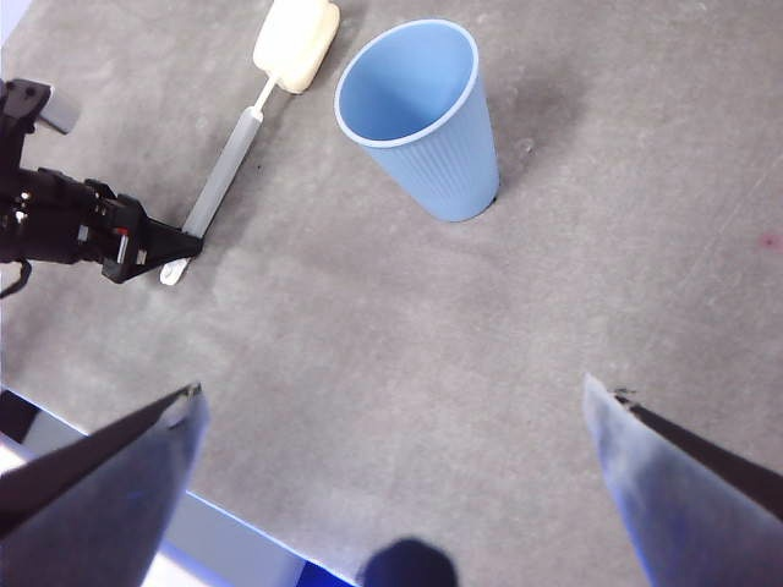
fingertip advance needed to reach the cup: 25.7 centimeters
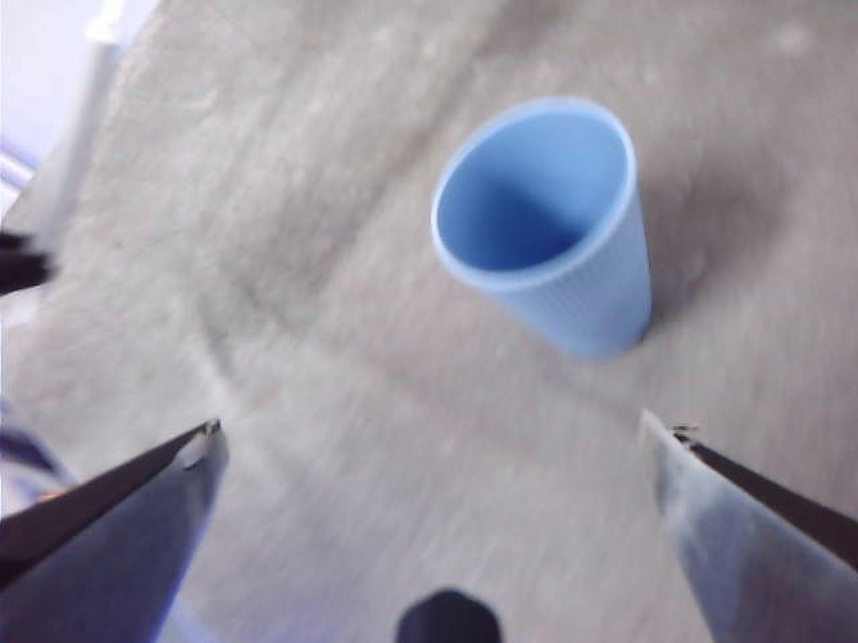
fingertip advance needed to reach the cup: 18.0 centimeters
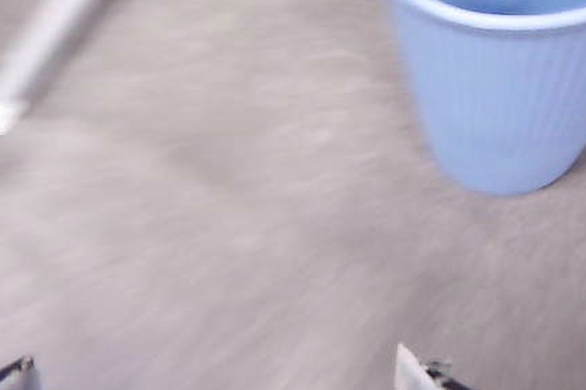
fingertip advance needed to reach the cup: 4.6 centimeters
